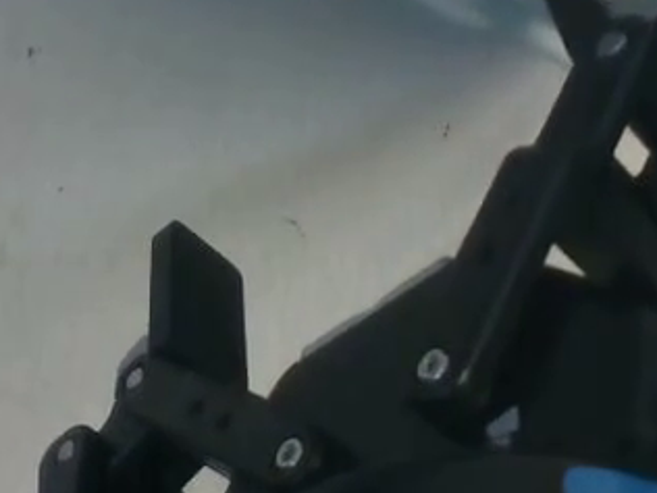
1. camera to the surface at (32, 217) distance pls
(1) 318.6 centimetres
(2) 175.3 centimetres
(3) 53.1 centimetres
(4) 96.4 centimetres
(3) 53.1 centimetres
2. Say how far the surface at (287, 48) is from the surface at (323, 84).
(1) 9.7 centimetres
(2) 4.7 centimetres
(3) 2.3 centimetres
(3) 2.3 centimetres
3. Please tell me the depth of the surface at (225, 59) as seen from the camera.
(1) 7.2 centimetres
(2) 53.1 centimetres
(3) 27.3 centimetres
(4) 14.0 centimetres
(2) 53.1 centimetres
